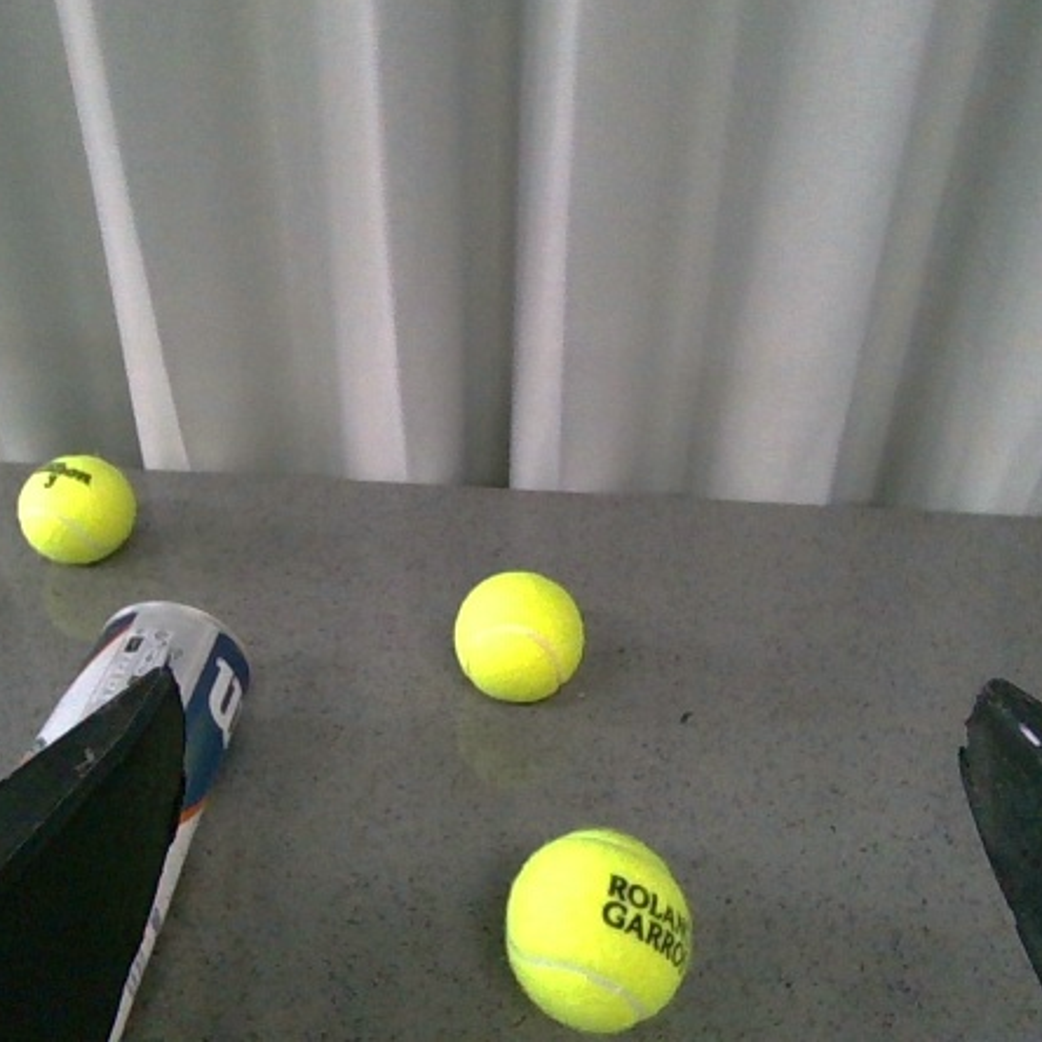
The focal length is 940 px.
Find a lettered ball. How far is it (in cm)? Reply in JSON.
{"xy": [76, 503], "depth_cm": 56.9}
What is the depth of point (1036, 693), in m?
0.51
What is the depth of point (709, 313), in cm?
64.2
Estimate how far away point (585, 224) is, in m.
0.58
